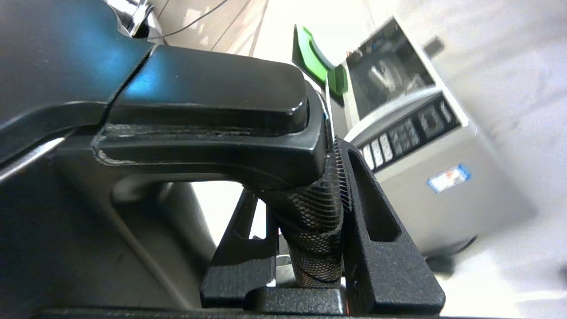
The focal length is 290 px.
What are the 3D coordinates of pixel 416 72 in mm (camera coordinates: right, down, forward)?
(264, -177, 568)

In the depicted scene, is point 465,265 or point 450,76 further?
point 450,76

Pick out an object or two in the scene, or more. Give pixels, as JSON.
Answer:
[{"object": "mesh-wrapped kettle handle", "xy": [199, 111]}]

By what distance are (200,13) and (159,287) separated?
5.163 ft

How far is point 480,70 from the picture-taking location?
37.03 inches

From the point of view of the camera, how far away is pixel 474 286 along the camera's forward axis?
65.2 cm

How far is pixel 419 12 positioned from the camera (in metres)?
1.37

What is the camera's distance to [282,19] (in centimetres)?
108.3

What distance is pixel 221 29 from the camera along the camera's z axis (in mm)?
1455

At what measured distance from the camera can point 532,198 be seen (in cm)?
66.9

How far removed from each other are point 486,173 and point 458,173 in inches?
2.13

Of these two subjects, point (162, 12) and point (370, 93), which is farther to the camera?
point (162, 12)

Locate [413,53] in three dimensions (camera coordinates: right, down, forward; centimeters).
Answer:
(27.3, -23.0, 60.4)

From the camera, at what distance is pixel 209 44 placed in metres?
1.51

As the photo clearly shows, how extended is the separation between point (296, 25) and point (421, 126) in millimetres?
730

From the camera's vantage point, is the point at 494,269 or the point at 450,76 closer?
the point at 494,269

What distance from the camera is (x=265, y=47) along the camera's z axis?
84.8 centimetres

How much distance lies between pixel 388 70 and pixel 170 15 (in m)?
1.23
